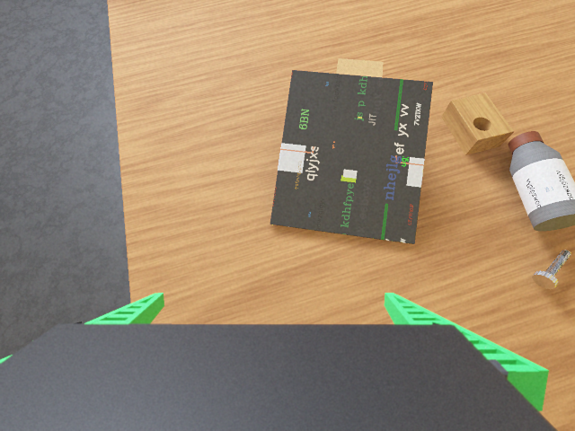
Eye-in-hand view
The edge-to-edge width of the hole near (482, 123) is 2.1 cm.
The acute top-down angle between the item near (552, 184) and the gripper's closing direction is 88°.
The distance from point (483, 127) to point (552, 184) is 10.4 cm.
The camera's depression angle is 65°.
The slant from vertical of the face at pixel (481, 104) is 90°.
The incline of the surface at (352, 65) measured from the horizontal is 0°.
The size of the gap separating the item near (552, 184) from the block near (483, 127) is 0.7 cm.
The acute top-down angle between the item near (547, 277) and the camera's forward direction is 53°.
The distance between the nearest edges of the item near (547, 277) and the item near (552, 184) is 2.5 cm.
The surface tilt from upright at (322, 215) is 69°.
